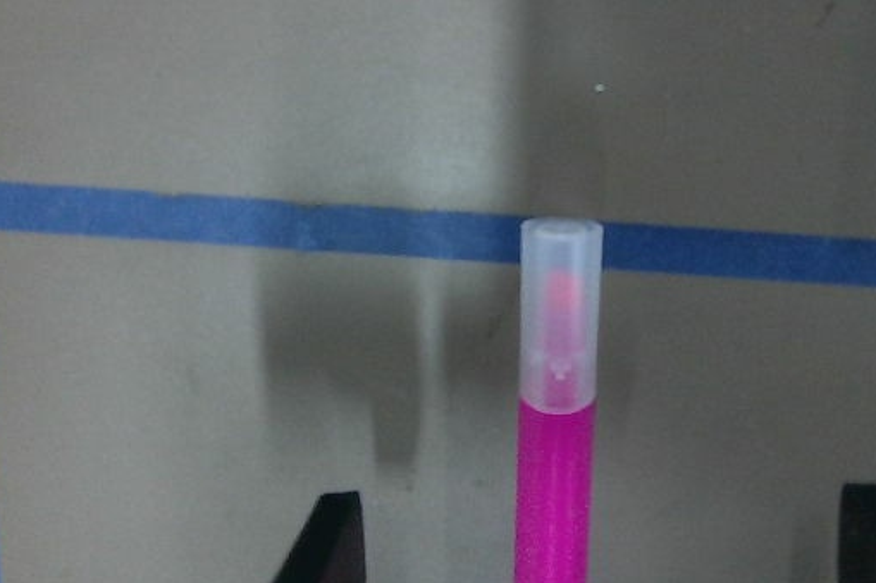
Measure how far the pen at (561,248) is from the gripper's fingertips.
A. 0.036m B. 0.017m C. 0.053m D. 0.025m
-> C
